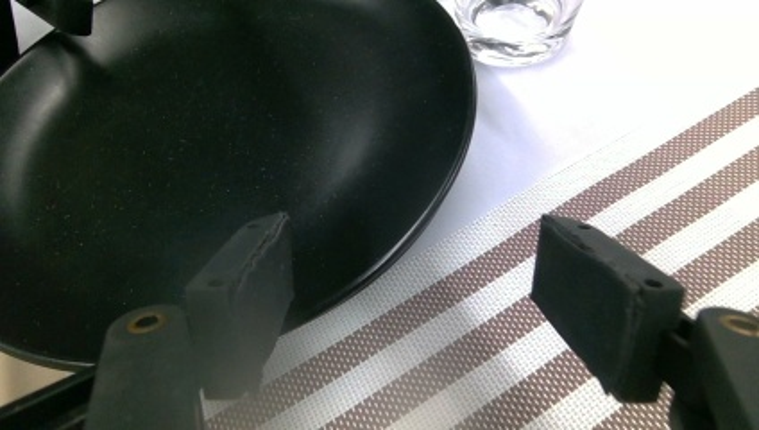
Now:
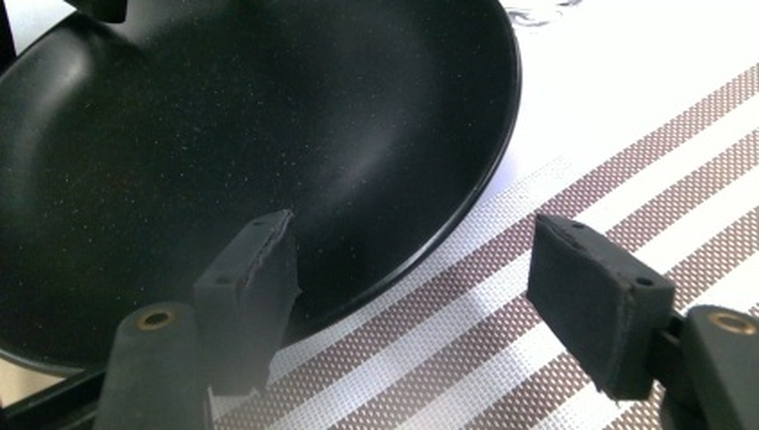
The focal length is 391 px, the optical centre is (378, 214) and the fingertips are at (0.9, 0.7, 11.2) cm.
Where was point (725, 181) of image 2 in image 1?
[723, 198]
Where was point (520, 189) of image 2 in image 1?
[519, 201]
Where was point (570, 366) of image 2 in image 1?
[556, 374]
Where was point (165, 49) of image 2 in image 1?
[153, 60]
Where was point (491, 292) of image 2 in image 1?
[484, 302]
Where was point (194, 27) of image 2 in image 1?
[181, 40]
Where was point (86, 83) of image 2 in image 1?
[76, 91]
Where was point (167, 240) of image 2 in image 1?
[155, 246]
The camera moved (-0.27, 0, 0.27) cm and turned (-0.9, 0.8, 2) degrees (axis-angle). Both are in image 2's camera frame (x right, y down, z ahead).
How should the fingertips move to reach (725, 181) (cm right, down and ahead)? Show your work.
Same point in image 1: (723, 198)
Lens distortion: small, but the parallax is too slight for a reliable depth
Depth by eye ≈ 15.0 cm
Right of the camera ≈ 13.5 cm
Down from the camera ≈ -1.3 cm
From the fingertips = (right, down, depth) - fingertips = (13.5, -1.3, 15.0) - (0.9, 0.7, 11.2) = (12.6, -2.0, 3.8) cm
Between the fingers? no
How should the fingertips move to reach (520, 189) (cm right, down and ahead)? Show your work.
Same point in image 1: (519, 201)
Lens distortion: small
Corrected for the turn = (519, 201) rotated by (0.9, -0.8, -2) degrees = (512, 190)
Shift in x = 512 - 520 = -8 px, too small to triangulate
Depth by eye ≈ 16.0 cm
Right of the camera = (x - centre x) × depth / focal length = (520 - 378) × 16.0 / 391 = 5.8 cm
Down from the camera = (y - centre y) × depth / focal length = (189 - 214) × 16.0 / 391 = -1.0 cm
From the fingertips = (right, down, depth) - fingertips = (5.8, -1.0, 16.0) - (0.9, 0.7, 11.2) = (4.9, -1.7, 4.8) cm
Between the fingers? no
